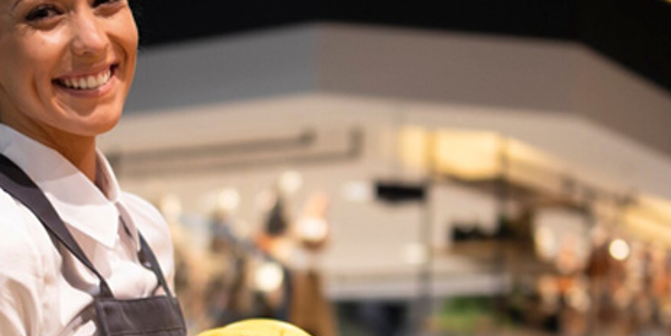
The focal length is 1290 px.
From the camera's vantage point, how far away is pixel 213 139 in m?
7.28

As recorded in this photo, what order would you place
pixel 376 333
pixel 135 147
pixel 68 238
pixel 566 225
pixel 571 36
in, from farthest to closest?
pixel 376 333, pixel 566 225, pixel 135 147, pixel 571 36, pixel 68 238

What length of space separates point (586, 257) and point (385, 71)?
2770mm

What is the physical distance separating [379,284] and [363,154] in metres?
6.64

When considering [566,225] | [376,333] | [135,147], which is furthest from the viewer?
[376,333]

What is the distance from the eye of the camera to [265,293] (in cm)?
728

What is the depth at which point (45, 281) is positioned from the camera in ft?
4.71

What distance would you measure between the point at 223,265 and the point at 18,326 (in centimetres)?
602

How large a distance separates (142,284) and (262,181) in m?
7.47

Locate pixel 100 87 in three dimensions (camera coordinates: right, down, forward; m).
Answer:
(-0.29, -0.10, 1.59)

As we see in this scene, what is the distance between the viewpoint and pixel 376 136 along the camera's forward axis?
23.7 ft

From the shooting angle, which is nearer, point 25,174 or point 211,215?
point 25,174

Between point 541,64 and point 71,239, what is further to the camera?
point 541,64

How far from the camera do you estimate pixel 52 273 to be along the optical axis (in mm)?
1445

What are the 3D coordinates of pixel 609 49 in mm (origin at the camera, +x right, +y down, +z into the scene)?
(1363, -586, 6412)

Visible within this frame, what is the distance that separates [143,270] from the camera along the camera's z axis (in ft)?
5.29

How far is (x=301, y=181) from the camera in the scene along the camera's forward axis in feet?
29.4

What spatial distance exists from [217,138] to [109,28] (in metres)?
5.65

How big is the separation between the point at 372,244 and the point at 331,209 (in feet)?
6.52

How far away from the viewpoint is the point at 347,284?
14076 millimetres

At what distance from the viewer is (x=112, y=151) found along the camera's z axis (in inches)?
299

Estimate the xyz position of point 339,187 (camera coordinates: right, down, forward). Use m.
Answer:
(0.03, 0.14, 9.29)
